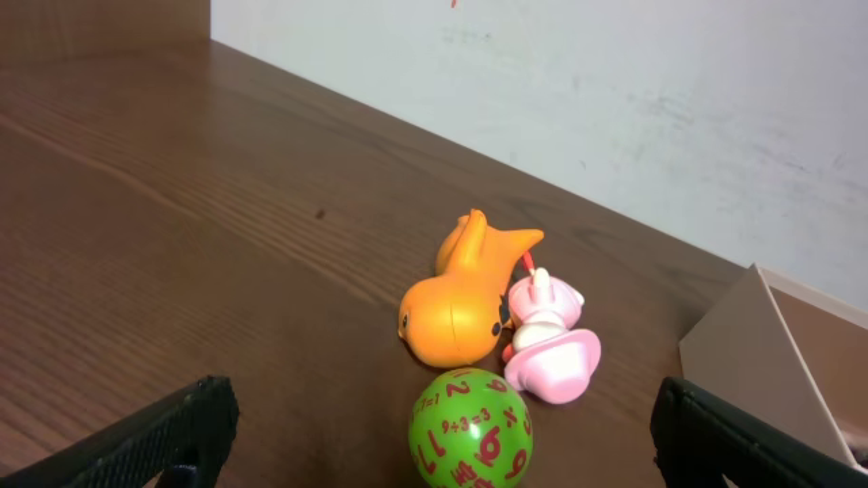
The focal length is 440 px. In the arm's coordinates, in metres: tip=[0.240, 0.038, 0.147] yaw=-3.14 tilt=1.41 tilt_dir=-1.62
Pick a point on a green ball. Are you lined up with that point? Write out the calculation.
Green ball: pixel (471, 438)
Where the gripper would land, going straight down: below the picture
Offset right in the picture ≈ 0.050 m
Offset up in the picture ≈ 0.059 m
Picture right, in the arm's axes = (cos(yaw), sin(yaw)) = (cos(-3.14), sin(-3.14)) = (-1.000, -0.002)
Picture up, in the arm's axes = (-sin(yaw), cos(yaw)) = (0.002, -1.000)
Move = offset right * picture right + offset up * picture up = 0.050 * (-1.000, -0.002) + 0.059 * (0.002, -1.000) = (-0.050, -0.059) m
New position = tip + move = (0.240, 0.038) + (-0.050, -0.059) = (0.190, -0.021) m
Length of the move = sqrt((-0.050)^2 + (-0.059)^2) = 0.077 m
Lined up (within 0.02 m)? 0.077 >= 0.02, so no
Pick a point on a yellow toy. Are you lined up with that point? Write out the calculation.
Yellow toy: pixel (450, 326)
Where the gripper would land, going straight down: below the picture
Offset right in the picture ≈ 0.042 m
Offset up in the picture ≈ 0.135 m
Picture right, in the arm's axes = (cos(yaw), sin(yaw)) = (cos(-3.14), sin(-3.14)) = (-1.000, -0.002)
Picture up, in the arm's axes = (-sin(yaw), cos(yaw)) = (0.002, -1.000)
Move = offset right * picture right + offset up * picture up = 0.042 * (-1.000, -0.002) + 0.135 * (0.002, -1.000) = (-0.042, -0.135) m
New position = tip + move = (0.240, 0.038) + (-0.042, -0.135) = (0.198, -0.097) m
Length of the move = sqrt((-0.042)^2 + (-0.135)^2) = 0.141 m
Lined up (within 0.02 m)? 0.141 >= 0.02, so no
